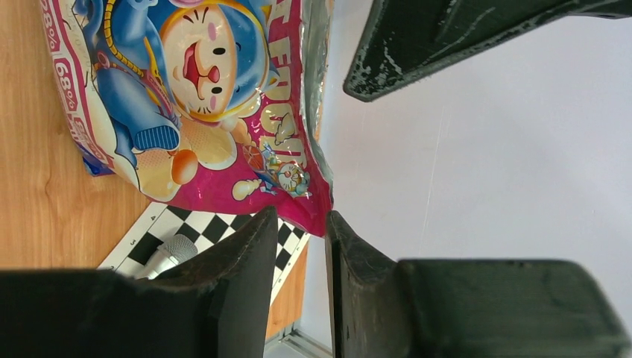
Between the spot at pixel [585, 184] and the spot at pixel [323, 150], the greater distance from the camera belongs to the spot at pixel [323, 150].
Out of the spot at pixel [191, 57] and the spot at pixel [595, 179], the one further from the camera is the spot at pixel [595, 179].
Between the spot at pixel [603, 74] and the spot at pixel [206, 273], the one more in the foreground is the spot at pixel [206, 273].
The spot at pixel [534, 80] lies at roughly 18.4 inches from the camera.
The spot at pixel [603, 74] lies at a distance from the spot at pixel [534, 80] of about 3.0 inches.
